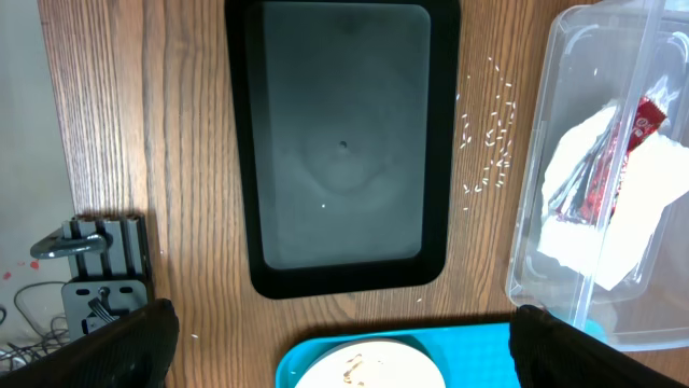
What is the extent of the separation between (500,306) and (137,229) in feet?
1.311

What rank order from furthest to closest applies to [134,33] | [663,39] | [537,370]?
[663,39] > [134,33] > [537,370]

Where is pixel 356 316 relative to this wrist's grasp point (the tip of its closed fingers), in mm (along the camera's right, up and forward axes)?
(12, -101, 292)

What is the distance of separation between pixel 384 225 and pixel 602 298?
29.3 centimetres

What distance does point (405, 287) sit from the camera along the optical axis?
0.385 m

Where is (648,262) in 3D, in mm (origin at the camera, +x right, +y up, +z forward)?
(363, -82, 416)

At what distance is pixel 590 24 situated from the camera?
1.107ft

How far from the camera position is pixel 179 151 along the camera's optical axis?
12.31 inches

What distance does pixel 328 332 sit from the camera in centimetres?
38.6

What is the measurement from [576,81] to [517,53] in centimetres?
7.0

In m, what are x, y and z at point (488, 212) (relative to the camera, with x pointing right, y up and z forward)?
(0.154, -0.020, 0.381)

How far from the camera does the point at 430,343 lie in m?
0.409

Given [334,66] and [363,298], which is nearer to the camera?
[334,66]

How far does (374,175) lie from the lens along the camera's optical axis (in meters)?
0.347

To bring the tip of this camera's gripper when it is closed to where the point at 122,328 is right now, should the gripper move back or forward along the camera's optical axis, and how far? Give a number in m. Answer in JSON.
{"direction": "back", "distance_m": 0.021}

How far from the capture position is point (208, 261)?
0.343m

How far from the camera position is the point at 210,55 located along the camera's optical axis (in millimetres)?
297

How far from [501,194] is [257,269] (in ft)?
0.881

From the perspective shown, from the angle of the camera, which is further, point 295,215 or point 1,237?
point 1,237

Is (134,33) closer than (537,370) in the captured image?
No

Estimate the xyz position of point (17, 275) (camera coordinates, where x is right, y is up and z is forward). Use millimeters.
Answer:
(-937, -230, 988)

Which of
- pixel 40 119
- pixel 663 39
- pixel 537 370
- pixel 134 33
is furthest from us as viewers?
pixel 40 119

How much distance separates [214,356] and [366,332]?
0.543 ft

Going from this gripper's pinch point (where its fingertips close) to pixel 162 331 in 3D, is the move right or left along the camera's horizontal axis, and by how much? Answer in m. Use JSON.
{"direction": "left", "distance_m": 0.046}

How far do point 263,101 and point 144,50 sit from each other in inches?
4.06

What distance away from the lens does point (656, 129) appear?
0.357m

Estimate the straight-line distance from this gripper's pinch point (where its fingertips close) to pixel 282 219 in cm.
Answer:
25.5
